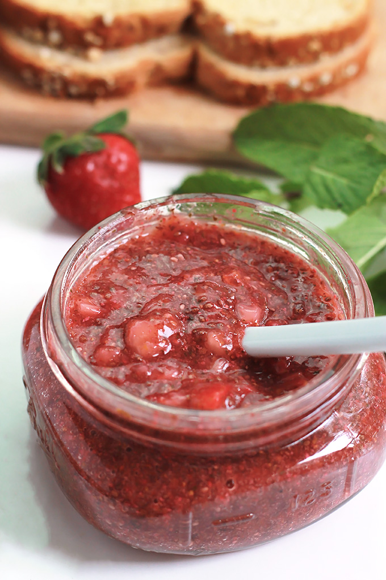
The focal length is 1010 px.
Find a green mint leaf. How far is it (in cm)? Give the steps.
Pixel: (218, 183)
Opposite edges: (181, 183), (268, 189)
Apparent size = √((268 - 181)² + (189 - 183)²) = 87 px
Real size ≈ 3.3 cm
Depth = focal length · real size / apparent size = 1010 · 3.3 / 87 = 38.3 cm
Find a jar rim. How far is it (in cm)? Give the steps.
Pixel: (179, 414)
Opposite edges: (45, 342), (373, 314)
Apparent size = √((373 - 45)² + (342 - 314)²) = 329 px
Real size ≈ 8.9 cm
Depth = focal length · real size / apparent size = 1010 · 8.9 / 329 = 27.3 cm
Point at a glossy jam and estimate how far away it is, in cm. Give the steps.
Pixel: (195, 316)
Opposite edges: (65, 316), (340, 314)
Apparent size = √((340 - 65)² + (316 - 314)²) = 275 px
Real size ≈ 8.0 cm
Depth = focal length · real size / apparent size = 1010 · 8.0 / 275 = 29.4 cm
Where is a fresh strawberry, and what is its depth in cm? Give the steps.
Pixel: (91, 172)
Opposite edges: (57, 211), (126, 114)
Apparent size = √((126 - 57)² + (211 - 114)²) = 119 px
Real size ≈ 4.5 cm
Depth = focal length · real size / apparent size = 1010 · 4.5 / 119 = 38.2 cm
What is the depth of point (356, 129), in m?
0.40
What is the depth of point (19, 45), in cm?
43.7
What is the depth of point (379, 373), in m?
0.29
